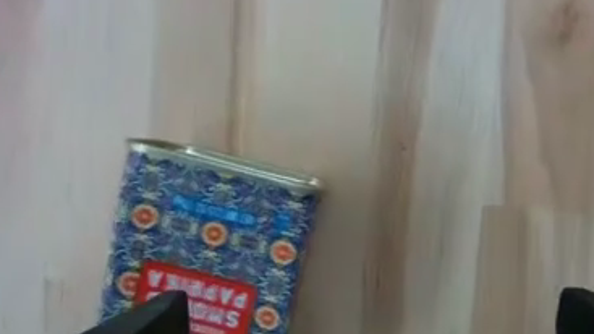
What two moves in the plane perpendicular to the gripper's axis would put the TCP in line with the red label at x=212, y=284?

0.046 meters left and 0.021 meters down

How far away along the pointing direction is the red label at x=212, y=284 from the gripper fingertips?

around 0.052 meters

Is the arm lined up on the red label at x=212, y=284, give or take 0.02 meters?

nope

